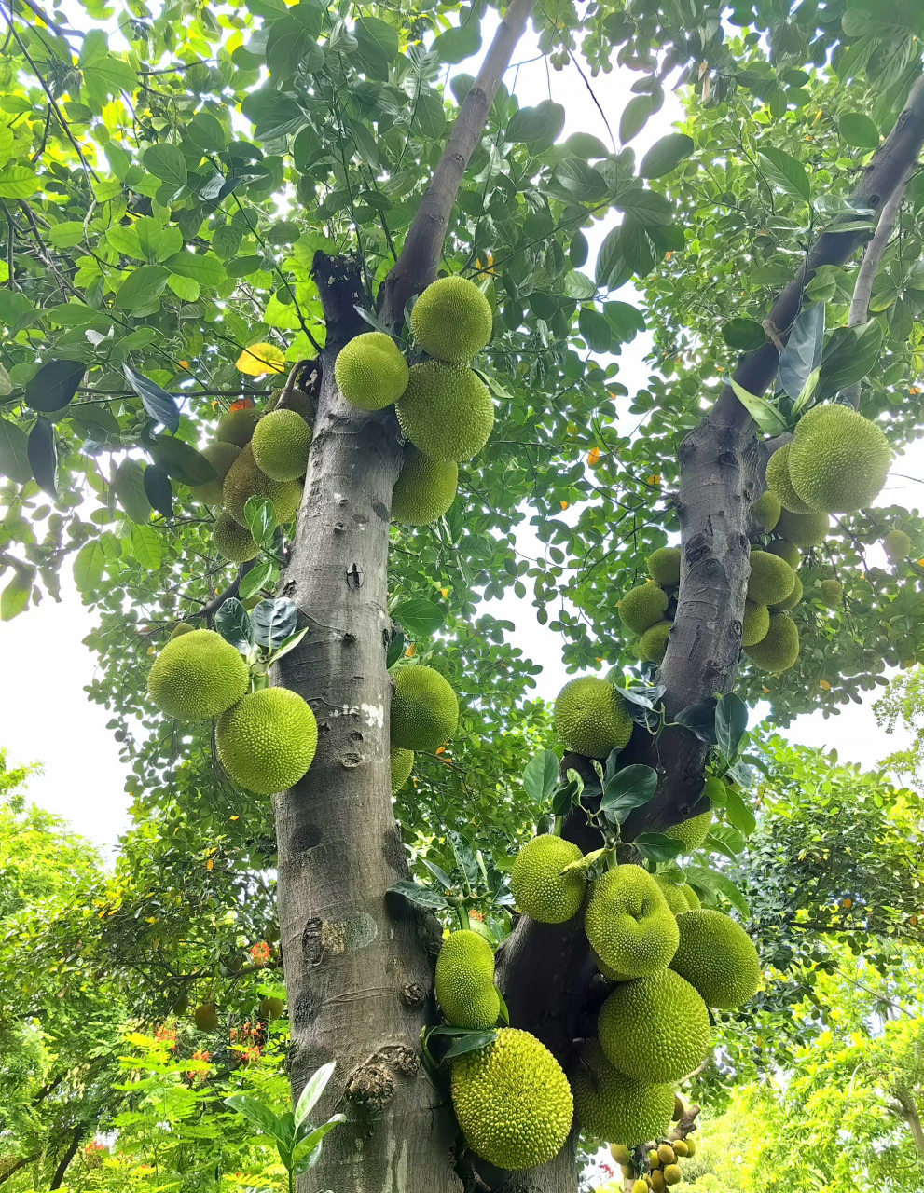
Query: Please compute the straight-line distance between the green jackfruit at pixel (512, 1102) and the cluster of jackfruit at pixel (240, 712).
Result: 111 cm
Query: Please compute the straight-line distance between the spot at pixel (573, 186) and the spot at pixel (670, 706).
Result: 180 cm
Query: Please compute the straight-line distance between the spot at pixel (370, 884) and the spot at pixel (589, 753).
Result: 81 cm
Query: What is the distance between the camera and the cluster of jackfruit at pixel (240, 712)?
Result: 229 cm
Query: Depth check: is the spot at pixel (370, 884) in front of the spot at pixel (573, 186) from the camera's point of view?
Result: yes
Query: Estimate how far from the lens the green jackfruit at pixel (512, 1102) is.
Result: 189 cm
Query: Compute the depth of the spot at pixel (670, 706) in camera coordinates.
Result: 253 cm
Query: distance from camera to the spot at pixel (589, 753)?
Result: 262 cm
